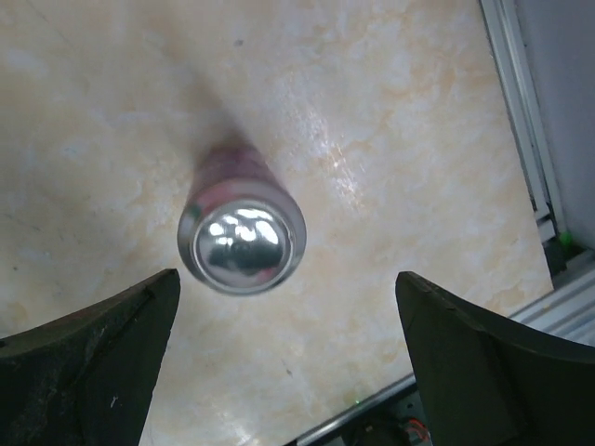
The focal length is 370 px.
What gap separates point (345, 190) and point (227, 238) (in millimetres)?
154

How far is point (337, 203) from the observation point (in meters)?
0.304

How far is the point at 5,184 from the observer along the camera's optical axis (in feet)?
0.824

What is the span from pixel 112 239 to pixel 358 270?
207 millimetres

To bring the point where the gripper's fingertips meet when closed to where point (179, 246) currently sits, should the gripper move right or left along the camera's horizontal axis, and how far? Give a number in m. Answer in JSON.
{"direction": "left", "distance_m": 0.055}

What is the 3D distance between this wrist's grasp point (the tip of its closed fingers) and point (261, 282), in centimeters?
3.9

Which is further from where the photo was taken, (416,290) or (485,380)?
(416,290)

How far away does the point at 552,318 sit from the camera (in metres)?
0.399

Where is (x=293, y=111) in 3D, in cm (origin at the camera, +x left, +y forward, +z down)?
(0.3, 27.1, -8.6)

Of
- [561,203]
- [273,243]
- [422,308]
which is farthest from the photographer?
[561,203]

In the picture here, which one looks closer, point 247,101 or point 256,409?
point 247,101

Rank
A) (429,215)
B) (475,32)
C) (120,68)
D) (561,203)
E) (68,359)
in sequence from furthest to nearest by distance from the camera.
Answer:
(561,203)
(429,215)
(475,32)
(120,68)
(68,359)

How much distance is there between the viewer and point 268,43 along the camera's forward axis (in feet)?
0.826

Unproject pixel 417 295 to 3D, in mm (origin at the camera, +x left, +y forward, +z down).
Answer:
(-42, 126, 24)

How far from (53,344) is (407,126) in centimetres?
27.9

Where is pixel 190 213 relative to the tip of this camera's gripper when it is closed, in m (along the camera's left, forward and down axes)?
(0.048, 0.026, -0.026)

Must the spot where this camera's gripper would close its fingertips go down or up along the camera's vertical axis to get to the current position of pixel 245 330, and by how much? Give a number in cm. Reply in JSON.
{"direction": "down", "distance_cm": 7.5}

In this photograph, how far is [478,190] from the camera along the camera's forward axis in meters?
0.327

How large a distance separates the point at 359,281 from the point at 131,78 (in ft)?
0.802

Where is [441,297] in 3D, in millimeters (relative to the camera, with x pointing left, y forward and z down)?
(-44, 111, 22)

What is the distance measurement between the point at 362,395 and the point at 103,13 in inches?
15.90

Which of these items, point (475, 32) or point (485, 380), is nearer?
point (485, 380)

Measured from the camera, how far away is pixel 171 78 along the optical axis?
24.8 cm

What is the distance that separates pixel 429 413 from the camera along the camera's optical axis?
115 mm

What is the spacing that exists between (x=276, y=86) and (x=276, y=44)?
0.028 metres

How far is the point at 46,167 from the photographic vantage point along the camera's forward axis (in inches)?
9.93

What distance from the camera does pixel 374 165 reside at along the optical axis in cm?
29.9
